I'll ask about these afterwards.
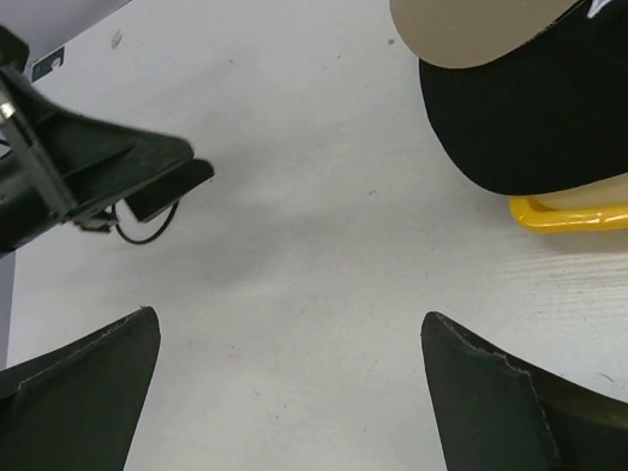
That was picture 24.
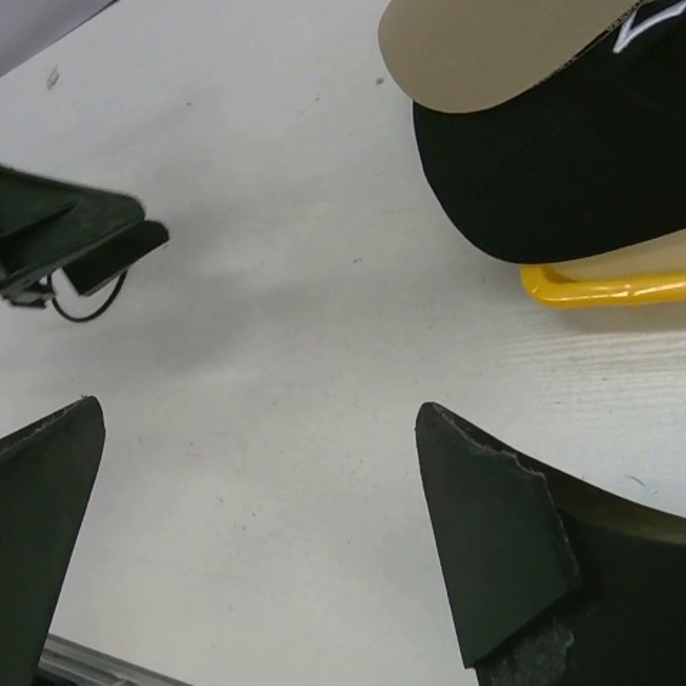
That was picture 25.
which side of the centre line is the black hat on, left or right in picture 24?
right
